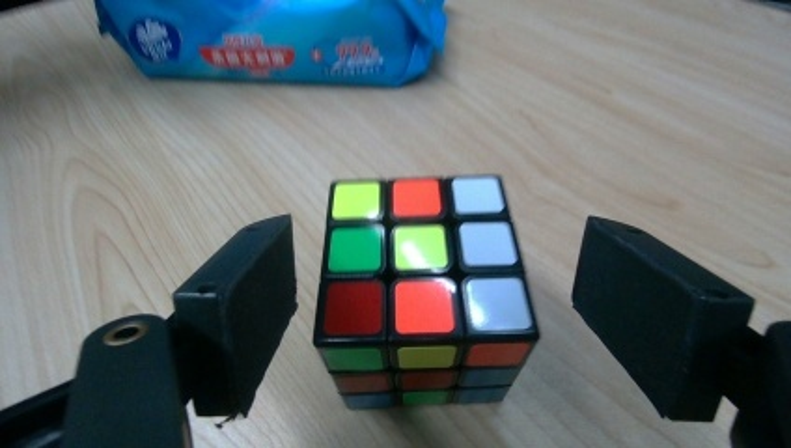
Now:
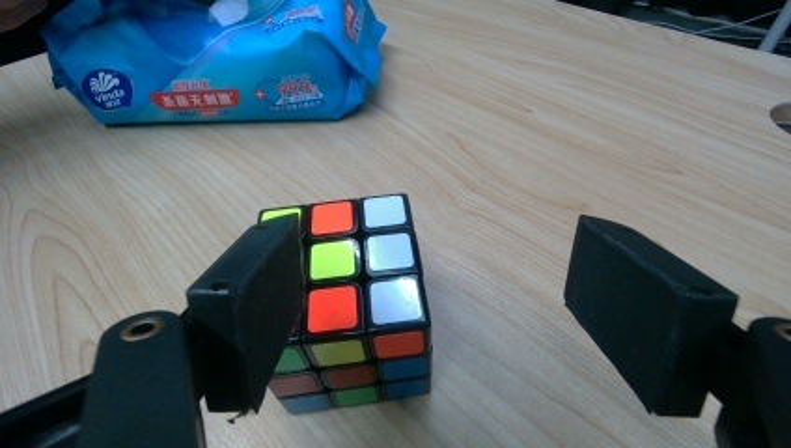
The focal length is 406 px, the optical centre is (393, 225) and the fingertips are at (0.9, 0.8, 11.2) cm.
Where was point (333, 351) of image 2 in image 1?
[419, 355]
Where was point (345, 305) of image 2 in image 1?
[439, 305]
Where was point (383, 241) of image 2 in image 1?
[478, 231]
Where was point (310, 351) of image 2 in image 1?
[394, 353]
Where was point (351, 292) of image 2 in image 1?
[445, 289]
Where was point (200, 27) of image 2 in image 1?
out of view
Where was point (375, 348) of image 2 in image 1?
[469, 355]
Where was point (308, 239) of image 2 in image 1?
[389, 222]
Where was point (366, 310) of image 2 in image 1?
[463, 313]
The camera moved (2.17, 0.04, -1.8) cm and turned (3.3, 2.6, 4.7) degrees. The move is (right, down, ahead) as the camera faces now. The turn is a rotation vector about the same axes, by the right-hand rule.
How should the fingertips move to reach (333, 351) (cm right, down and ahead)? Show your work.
Match in image 1: (419, 355)
Lens distortion: small
Without the rotation = (419, 355) rotated by (-3.3, -2.6, -4.7) degrees = (413, 379)
Shift in x = 413 − 333 = 80 px
Pixels from centre = 413 − 393 = 20 px
Depth = (focal length × move right − pixels from centre × move ahead) / shift = (406 × 2.17 − 20 × (-1.8)) / 80 = (881.02 − (-36)) / 80 = 917.02 / 80 = 11.5 cm
Right of the camera = (x − centre x) × depth / focal length = (333 − 393) × 11.5 / 406 = -1.7 cm
Down from the camera = (y − centre y) × depth / focal length = (351 − 225) × 11.5 / 406 = 3.6 cm
From the fingertips = (right, down, depth) − fingertips = (-1.7, 3.6, 11.5) − (0.9, 0.8, 11.2) = (-2.6, 2.8, 0.3) cm
Would closing now pinch that exact spot? no
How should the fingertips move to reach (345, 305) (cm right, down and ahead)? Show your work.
Match in image 1: (439, 305)
Lens distortion: small
Without the rotation = (439, 305) rotated by (-3.3, -2.6, -4.7) degrees = (428, 326)
Shift in x = 428 − 345 = 83 px
Pixels from centre = 428 − 393 = 35 px
Depth = (focal length × move right − pixels from centre × move ahead) / shift = (406 × 2.17 − 35 × (-1.8)) / 83 = (881.02 − (-63)) / 83 = 944.02 / 83 = 11.4 cm
Right of the camera = (x − centre x) × depth / focal length = (345 − 393) × 11.4 / 406 = -1.3 cm
Down from the camera = (y − centre y) × depth / focal length = (305 − 225) × 11.4 / 406 = 2.2 cm
From the fingertips = (right, down, depth) − fingertips = (-1.3, 2.2, 11.4) − (0.9, 0.8, 11.2) = (-2.2, 1.4, 0.2) cm
Would closing now pinch that exact spot? maybe
